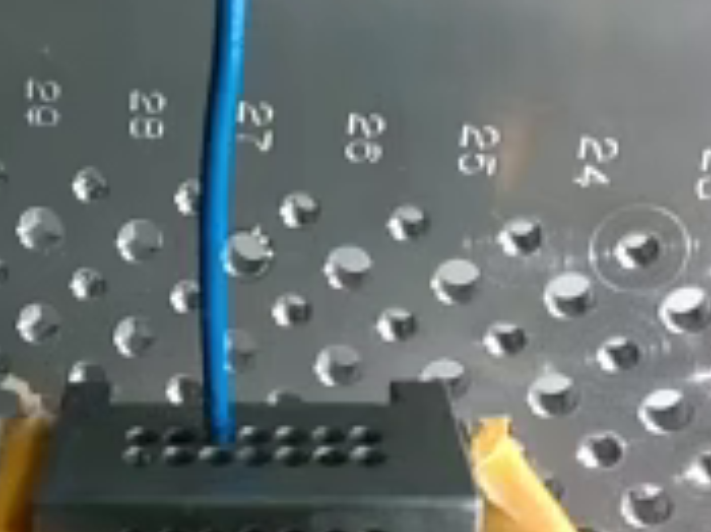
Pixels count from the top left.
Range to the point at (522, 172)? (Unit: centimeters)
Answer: 21.9 cm.
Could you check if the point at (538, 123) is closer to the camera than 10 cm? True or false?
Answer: False.
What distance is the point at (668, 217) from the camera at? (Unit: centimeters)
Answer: 21.9 cm.
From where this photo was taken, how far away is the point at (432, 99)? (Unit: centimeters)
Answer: 21.6 cm.
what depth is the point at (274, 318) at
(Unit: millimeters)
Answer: 233 mm.
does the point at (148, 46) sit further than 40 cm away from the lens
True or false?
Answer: False.
